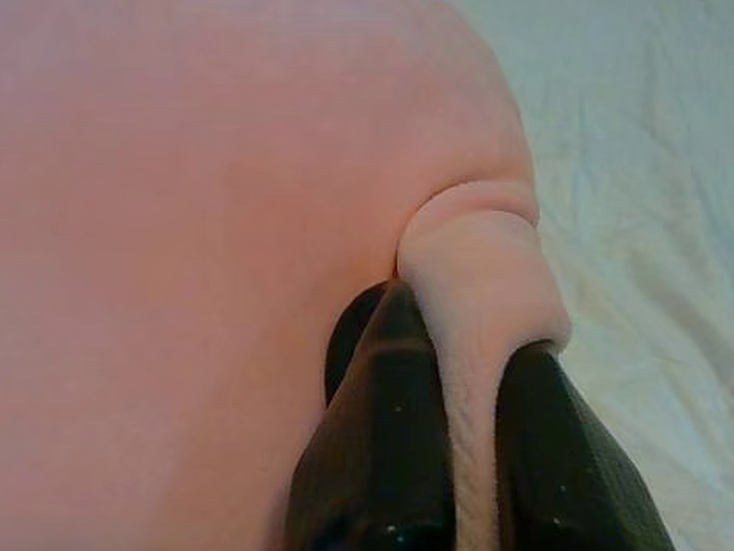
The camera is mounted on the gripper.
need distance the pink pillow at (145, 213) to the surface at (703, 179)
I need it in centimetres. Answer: Looks like 47.7 centimetres.
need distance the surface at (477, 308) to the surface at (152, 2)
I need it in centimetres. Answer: Looks like 8.6 centimetres.
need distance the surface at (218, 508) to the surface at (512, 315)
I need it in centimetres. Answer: Looks like 4.2 centimetres.
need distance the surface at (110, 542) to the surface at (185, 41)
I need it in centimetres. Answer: Looks like 8.4 centimetres.
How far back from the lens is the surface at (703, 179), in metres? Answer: Estimated at 0.468 metres.
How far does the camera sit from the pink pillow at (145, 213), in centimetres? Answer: Roughly 9.5 centimetres from the viewpoint.
